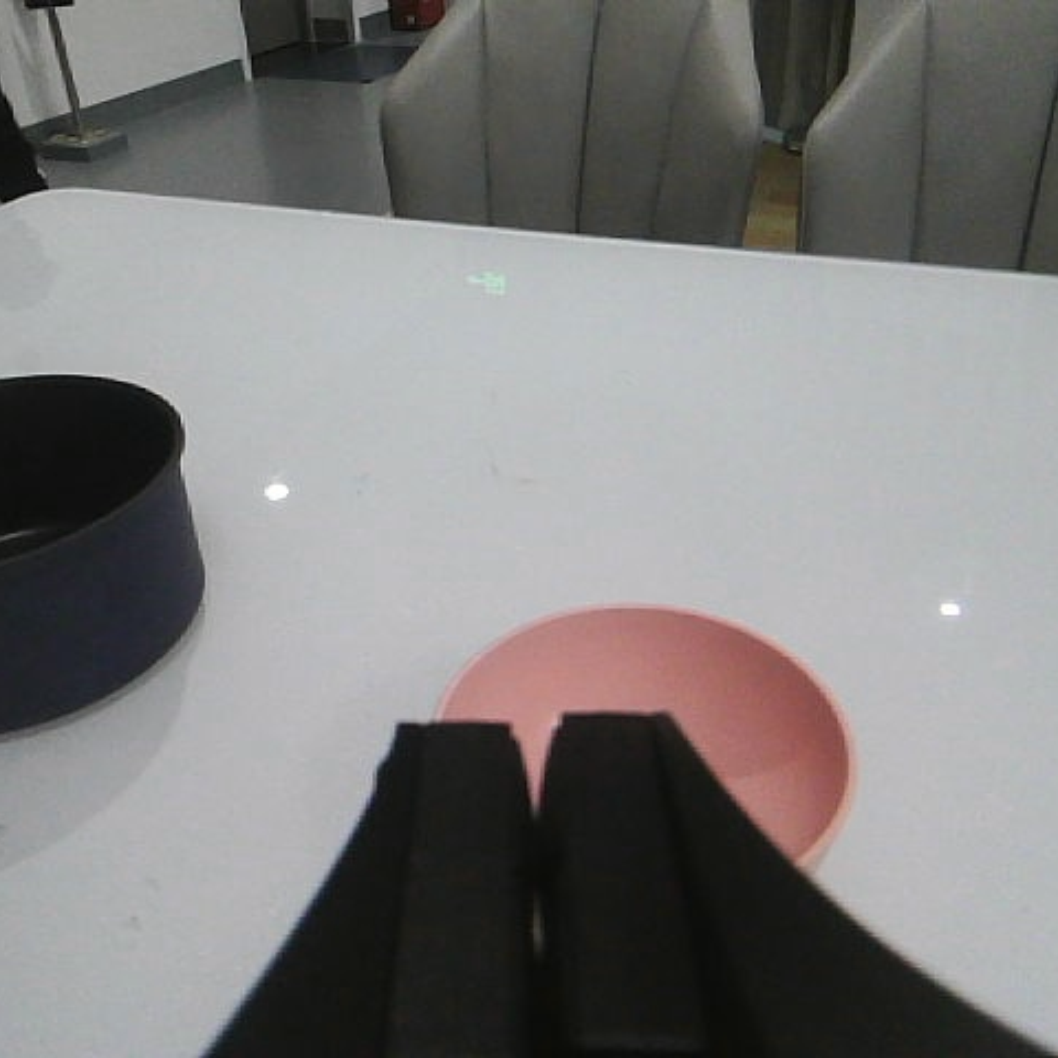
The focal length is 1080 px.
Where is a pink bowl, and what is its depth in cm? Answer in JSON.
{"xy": [759, 717], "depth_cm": 38.7}
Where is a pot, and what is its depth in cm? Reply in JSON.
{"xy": [9, 563], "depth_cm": 39.4}
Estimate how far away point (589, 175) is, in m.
1.392
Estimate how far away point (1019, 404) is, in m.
0.645
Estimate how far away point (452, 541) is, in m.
0.550
